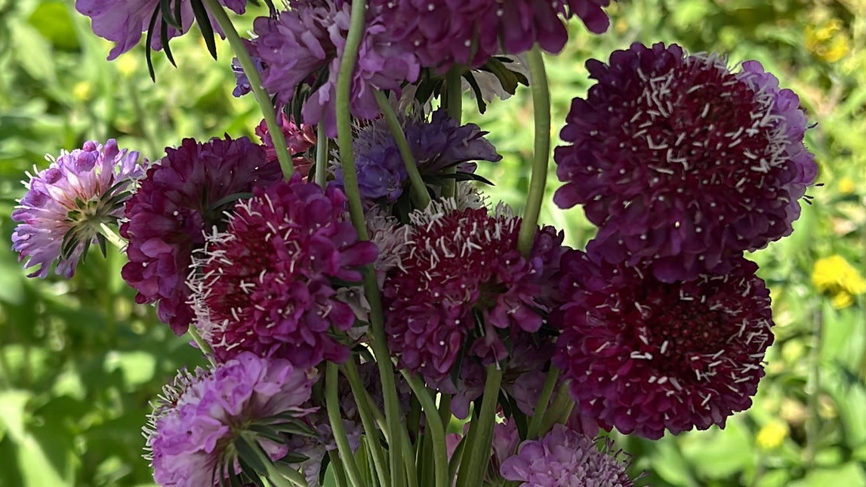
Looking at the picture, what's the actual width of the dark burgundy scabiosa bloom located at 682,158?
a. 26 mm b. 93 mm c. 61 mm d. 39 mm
c.
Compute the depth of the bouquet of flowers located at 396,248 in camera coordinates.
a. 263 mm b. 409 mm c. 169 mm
b.
